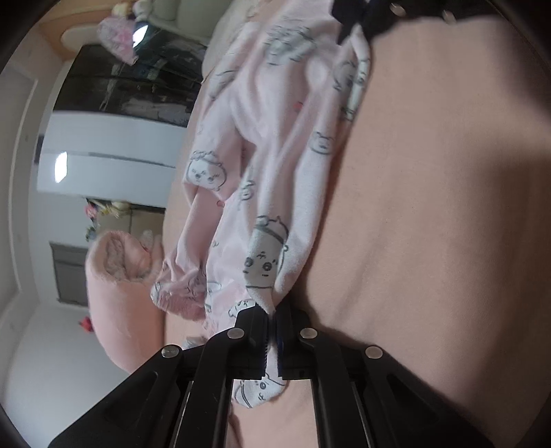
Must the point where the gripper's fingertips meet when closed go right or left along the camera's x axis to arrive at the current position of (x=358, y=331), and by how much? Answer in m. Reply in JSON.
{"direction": "right", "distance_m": 0.036}

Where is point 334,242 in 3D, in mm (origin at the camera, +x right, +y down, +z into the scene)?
(28, 4, 92)

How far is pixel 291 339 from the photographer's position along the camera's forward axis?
7.6 cm

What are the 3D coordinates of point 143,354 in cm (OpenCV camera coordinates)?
(-53.8, 49.6, 62.2)

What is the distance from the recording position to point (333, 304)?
8.8 centimetres

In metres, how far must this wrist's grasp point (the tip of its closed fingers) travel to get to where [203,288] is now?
0.076

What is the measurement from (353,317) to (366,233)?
3.6 centimetres

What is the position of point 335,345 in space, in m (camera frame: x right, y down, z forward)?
(0.024, 0.042, 0.069)

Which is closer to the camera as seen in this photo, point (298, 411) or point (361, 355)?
point (361, 355)

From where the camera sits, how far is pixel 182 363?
6.2 centimetres

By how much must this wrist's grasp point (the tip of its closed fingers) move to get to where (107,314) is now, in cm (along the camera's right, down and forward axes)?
(-61.2, 26.0, 40.7)

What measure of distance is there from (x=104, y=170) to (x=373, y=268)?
6.445 ft

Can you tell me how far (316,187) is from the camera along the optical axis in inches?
3.57

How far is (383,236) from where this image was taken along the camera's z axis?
72 mm

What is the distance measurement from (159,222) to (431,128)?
1.926m

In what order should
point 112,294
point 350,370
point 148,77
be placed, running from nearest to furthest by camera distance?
point 350,370, point 112,294, point 148,77

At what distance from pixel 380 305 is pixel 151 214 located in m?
1.901

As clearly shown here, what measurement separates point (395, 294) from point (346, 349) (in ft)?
0.096

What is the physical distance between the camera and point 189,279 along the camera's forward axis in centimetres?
16.8

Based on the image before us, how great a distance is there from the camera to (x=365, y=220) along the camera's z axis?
79 millimetres

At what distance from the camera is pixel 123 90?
1158 mm

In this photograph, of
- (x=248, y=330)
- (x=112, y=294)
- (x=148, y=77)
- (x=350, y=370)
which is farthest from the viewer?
(x=148, y=77)

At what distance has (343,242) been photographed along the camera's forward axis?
0.287 feet

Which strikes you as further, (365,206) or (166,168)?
(166,168)

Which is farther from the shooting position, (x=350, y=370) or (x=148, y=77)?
(x=148, y=77)

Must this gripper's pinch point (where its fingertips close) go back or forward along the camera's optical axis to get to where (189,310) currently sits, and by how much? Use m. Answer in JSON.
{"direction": "forward", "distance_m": 0.043}
